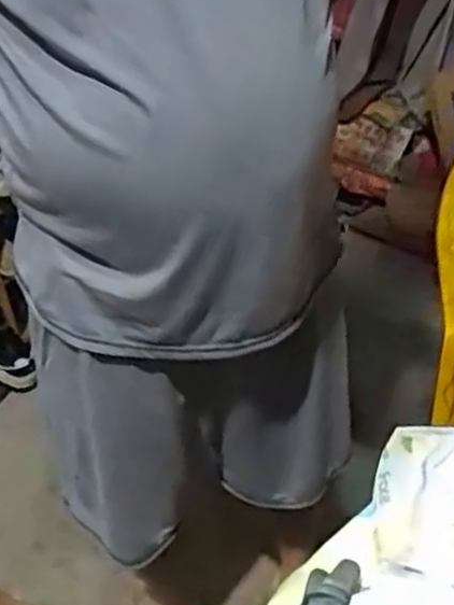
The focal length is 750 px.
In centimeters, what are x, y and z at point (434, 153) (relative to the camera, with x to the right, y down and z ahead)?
(74.7, -53.1, 281.0)

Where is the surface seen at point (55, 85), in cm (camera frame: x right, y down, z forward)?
(-14.7, -18.4, 66.0)

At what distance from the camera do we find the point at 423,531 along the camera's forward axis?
54.4 centimetres

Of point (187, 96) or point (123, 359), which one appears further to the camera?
point (123, 359)

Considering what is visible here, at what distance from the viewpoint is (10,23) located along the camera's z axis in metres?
0.656

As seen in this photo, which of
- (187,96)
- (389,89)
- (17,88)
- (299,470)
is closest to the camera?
(187,96)

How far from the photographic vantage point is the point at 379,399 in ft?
6.528

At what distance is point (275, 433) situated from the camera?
1023mm

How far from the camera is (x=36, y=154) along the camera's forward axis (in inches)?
27.69

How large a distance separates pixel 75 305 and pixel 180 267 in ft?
0.450

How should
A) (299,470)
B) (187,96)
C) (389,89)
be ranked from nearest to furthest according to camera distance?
(187,96) → (299,470) → (389,89)

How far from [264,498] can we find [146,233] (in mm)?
547

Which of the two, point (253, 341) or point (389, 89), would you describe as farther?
point (389, 89)

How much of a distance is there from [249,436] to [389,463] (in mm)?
432

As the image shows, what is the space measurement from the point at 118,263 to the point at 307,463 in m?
0.464

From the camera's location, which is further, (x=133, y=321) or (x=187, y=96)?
(x=133, y=321)

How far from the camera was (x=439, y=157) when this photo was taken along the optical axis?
2784 millimetres

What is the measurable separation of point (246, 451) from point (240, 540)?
0.549 meters

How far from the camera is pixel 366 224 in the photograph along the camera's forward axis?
290.6 centimetres

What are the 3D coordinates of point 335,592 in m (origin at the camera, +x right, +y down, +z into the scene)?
(0.076, 0.203, 0.509)

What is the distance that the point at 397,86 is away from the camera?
2.760 meters

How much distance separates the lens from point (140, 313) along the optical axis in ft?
2.489
